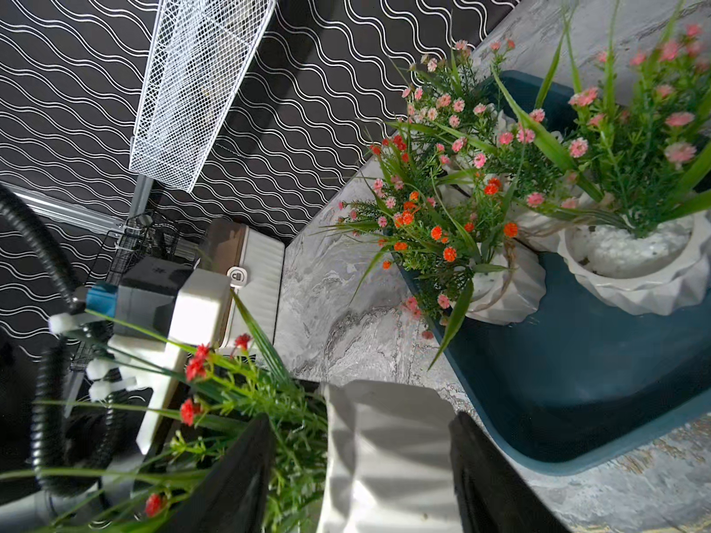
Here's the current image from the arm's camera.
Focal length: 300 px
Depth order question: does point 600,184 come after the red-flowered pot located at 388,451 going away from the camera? yes
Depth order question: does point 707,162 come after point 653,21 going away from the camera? no
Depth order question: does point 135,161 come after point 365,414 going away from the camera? yes
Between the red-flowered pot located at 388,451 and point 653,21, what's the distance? 0.460 m
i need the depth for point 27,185 0.738 m
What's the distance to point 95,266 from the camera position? 0.789 m
